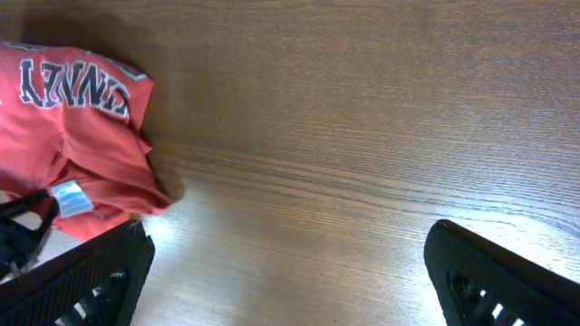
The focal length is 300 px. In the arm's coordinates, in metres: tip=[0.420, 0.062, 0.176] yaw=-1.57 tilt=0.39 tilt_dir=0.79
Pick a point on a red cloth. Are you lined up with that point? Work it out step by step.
Red cloth: at (75, 96)
Spot straight below the gripper: (346, 169)
Gap right in the picture ≈ -0.267 m
Gap up in the picture ≈ 0.068 m
Picture right, in the arm's axes = (cos(yaw), sin(yaw)) = (cos(-1.57), sin(-1.57)) = (0.001, -1.000)
Picture up, in the arm's axes = (-sin(yaw), cos(yaw)) = (1.000, 0.001)
Move = gap right × picture right + gap up × picture up = -0.267 × (0.001, -1.000) + 0.068 × (1.000, 0.001) = (0.068, 0.267) m
New position = tip + move = (0.420, 0.062) + (0.068, 0.267) = (0.488, 0.329) m
Distance to move = √(0.068² + 0.267²) = 0.276 m
Lined up (within 0.02 m)? 0.276 ≥ 0.02, so no
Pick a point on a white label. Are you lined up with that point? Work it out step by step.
White label: at (75, 204)
Spot straight below the gripper: (346, 169)
Gap right in the picture ≈ -0.304 m
Gap up in the picture ≈ -0.053 m
Picture right, in the arm's axes = (cos(yaw), sin(yaw)) = (cos(-1.57), sin(-1.57)) = (0.001, -1.000)
Picture up, in the arm's axes = (-sin(yaw), cos(yaw)) = (1.000, 0.001)
Move = gap right × picture right + gap up × picture up = -0.304 × (0.001, -1.000) + (-0.053) × (1.000, 0.001) = (-0.053, 0.304) m
New position = tip + move = (0.420, 0.062) + (-0.053, 0.304) = (0.367, 0.366) m
Distance to move = √((-0.053)² + 0.304²) = 0.309 m
Lined up (within 0.02 m)? 0.309 ≥ 0.02, so no
